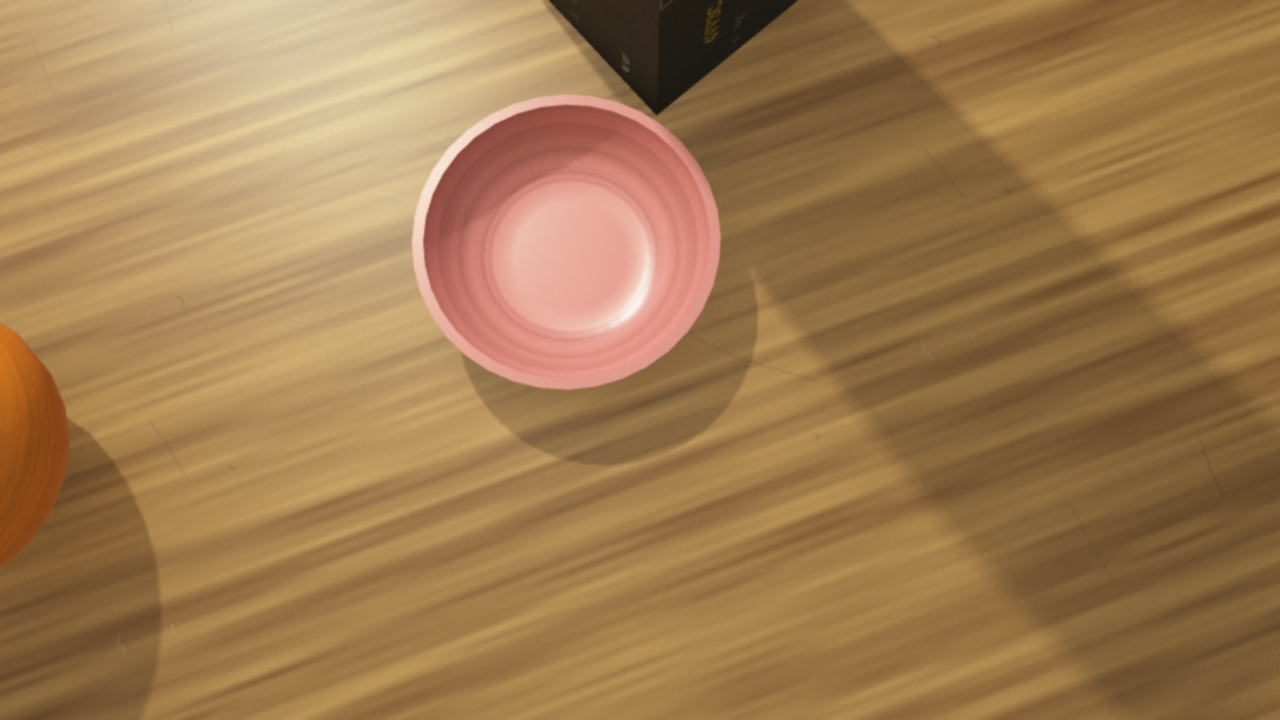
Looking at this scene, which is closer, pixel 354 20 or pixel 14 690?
pixel 14 690

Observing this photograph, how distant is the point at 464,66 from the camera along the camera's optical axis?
357 millimetres

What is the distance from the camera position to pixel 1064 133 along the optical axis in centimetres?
35.1

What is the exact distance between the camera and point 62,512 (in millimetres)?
328

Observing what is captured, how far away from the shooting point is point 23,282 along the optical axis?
1.123ft

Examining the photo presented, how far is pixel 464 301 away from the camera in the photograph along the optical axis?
33.0 centimetres

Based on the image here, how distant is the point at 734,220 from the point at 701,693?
136 millimetres

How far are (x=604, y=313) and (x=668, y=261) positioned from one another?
2.4cm

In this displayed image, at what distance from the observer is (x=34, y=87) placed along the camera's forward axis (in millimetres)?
355

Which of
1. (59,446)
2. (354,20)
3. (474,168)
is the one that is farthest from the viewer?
(354,20)

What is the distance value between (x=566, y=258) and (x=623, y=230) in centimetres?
1.9

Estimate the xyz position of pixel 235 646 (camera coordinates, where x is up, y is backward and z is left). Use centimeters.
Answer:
(-7.9, -32.0, 11.1)

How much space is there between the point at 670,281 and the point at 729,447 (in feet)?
0.165

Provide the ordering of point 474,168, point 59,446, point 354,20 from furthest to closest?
point 354,20
point 474,168
point 59,446

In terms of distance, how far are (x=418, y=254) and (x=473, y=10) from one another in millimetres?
88

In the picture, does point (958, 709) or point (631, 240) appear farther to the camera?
point (631, 240)

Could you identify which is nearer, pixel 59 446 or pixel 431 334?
pixel 59 446

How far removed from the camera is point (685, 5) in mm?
300

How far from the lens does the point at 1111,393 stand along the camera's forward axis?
334 millimetres

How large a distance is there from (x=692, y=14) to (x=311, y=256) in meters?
0.132

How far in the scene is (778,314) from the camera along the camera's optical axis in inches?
13.37

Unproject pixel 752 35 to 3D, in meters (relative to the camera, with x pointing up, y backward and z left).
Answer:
(0.099, -0.356, -0.034)

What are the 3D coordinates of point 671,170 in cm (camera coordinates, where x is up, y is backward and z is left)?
(5.4, -33.3, -0.9)
